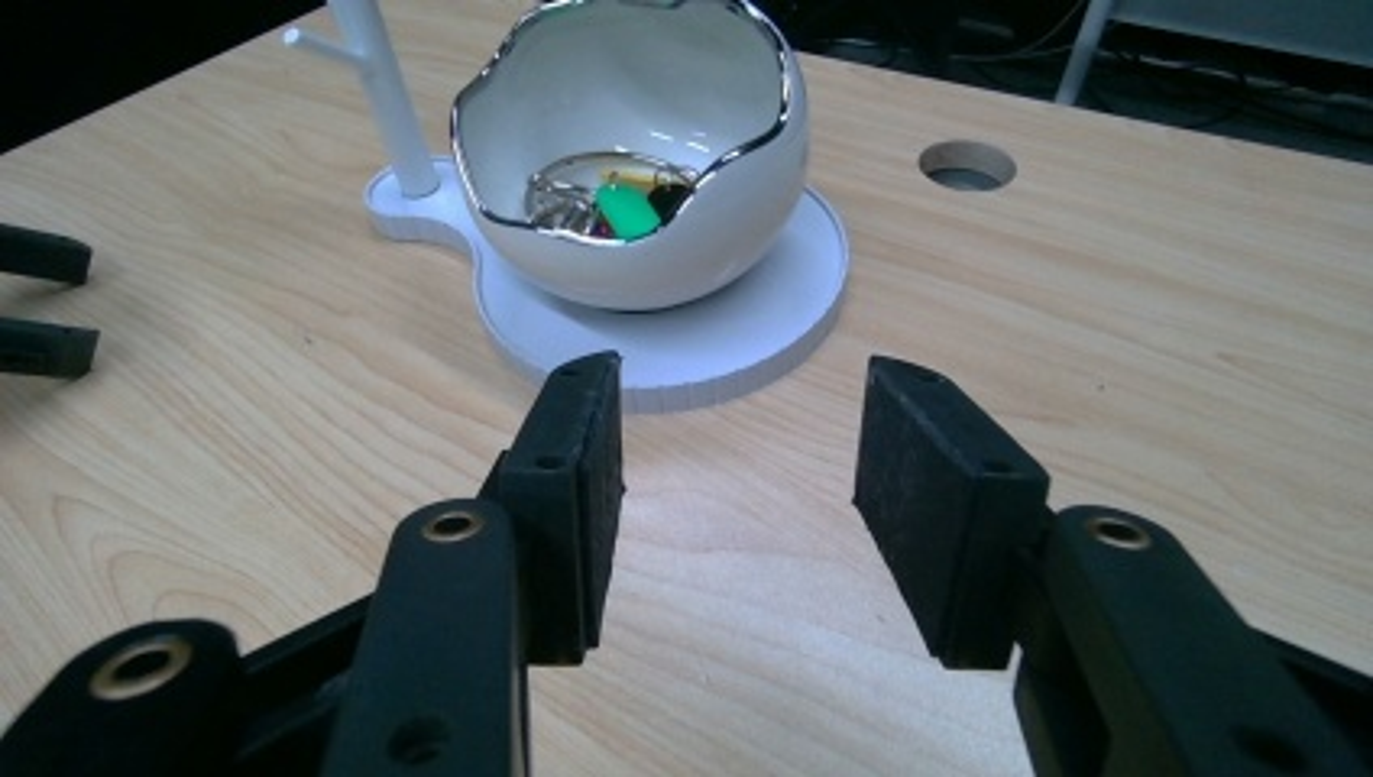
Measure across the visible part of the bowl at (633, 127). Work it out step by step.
True size ≈ 12.8 cm
Edge pixels: (454, 155), (804, 155)
Size in the image = 804 - 454 = 350 px
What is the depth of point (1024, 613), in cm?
7.4
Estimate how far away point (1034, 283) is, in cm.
30.8
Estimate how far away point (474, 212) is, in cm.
25.7
